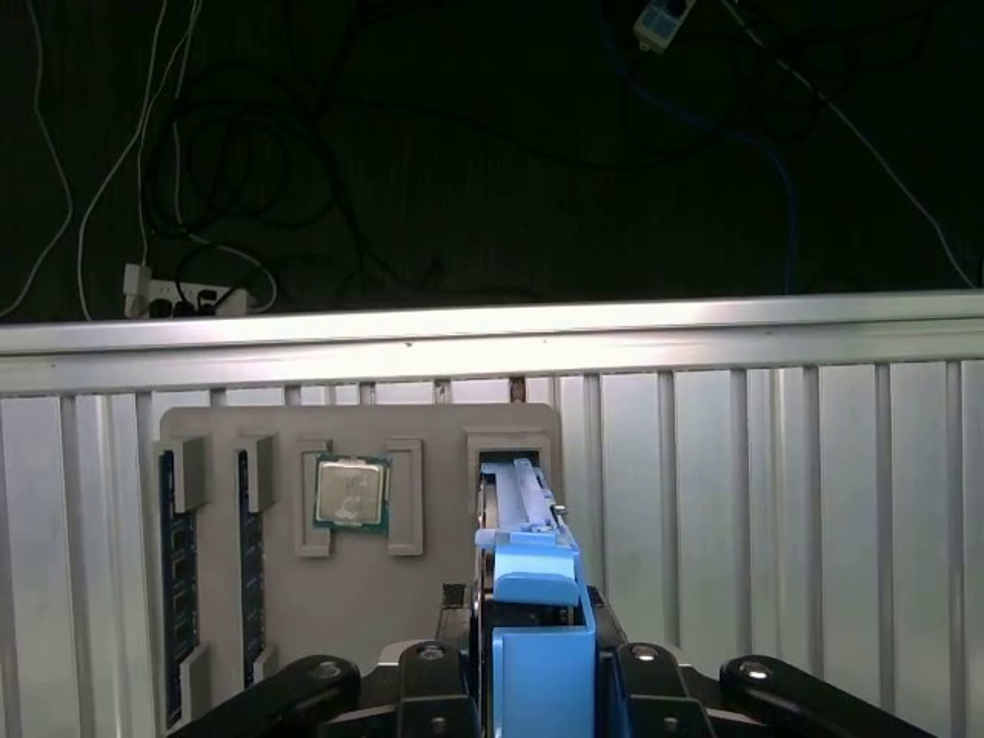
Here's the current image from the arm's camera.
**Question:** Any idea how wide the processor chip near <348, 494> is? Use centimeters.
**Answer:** Best guess: 3.7 cm.

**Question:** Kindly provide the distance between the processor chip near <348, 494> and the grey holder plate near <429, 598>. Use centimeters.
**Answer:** ~7.1 cm

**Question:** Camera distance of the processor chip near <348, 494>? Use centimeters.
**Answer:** About 30.4 cm from the camera.

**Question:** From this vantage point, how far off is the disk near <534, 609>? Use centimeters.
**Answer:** Roughly 13.2 cm.

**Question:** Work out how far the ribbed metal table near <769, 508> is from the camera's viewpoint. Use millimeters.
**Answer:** About 332 mm from the camera.

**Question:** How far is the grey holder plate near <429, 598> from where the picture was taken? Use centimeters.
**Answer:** 31.7 cm or so.

